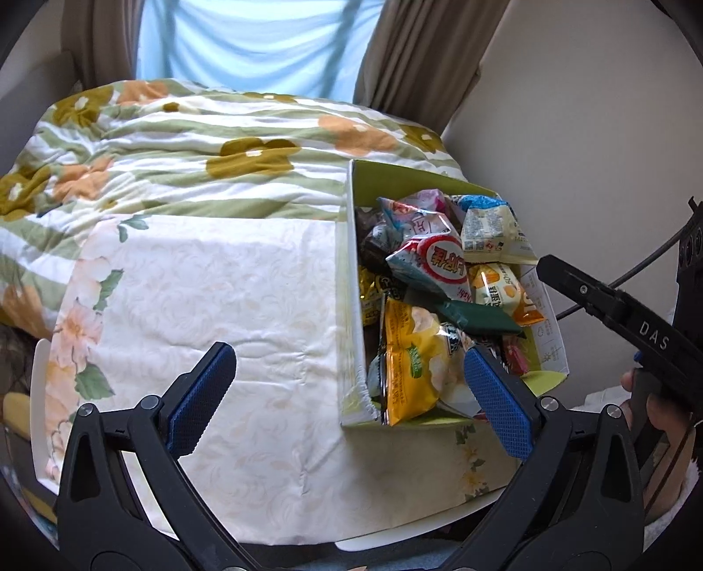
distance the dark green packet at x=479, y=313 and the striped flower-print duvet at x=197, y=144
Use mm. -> 863 millimeters.
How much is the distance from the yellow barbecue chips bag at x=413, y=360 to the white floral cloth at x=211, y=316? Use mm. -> 235 millimeters.
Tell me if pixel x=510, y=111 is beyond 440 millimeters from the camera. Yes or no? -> Yes.
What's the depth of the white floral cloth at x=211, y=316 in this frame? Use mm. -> 288 millimeters.
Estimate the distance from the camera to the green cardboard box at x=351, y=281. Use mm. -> 234 millimeters.
